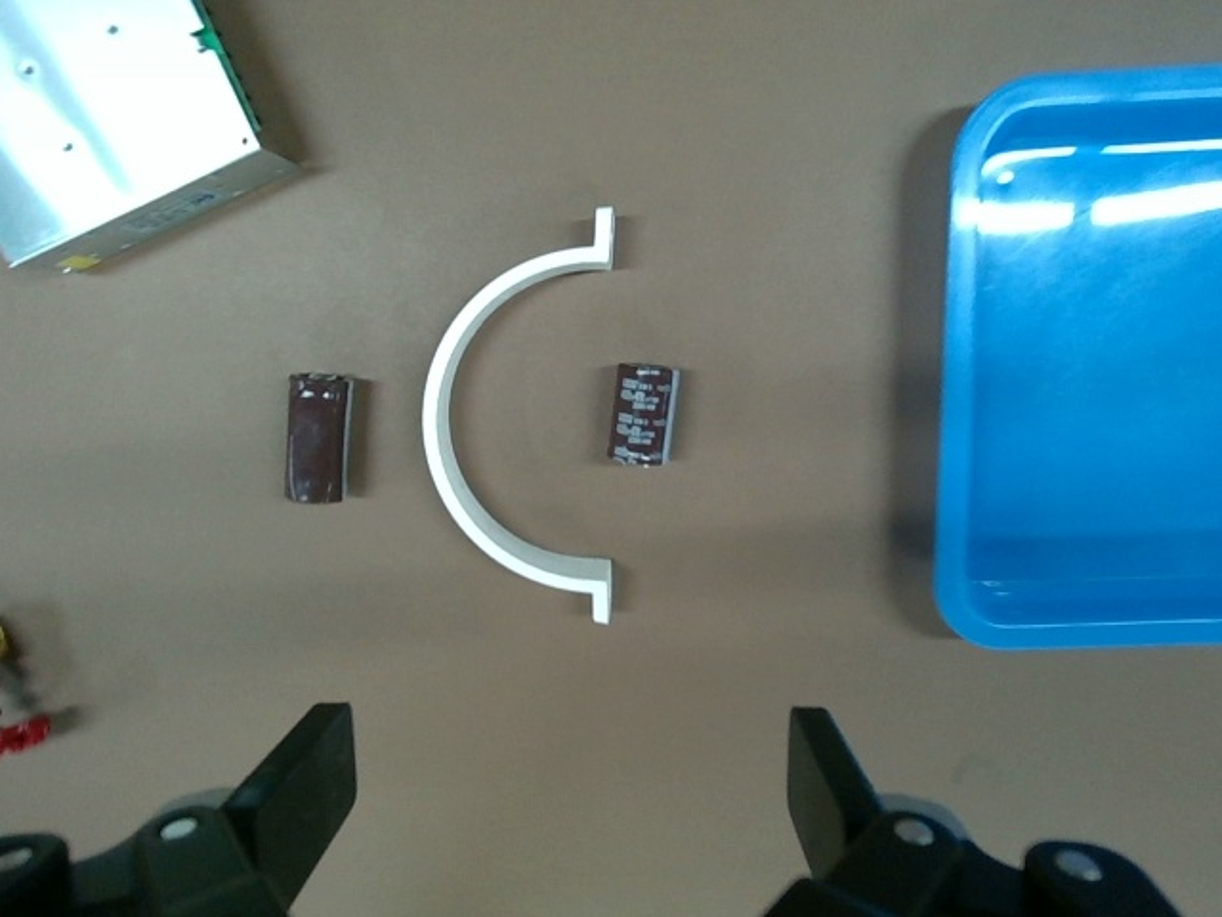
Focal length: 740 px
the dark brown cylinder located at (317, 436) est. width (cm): 2.8
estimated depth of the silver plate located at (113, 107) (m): 0.318
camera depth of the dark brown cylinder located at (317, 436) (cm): 35.7
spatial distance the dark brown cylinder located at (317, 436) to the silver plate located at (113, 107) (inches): 6.4
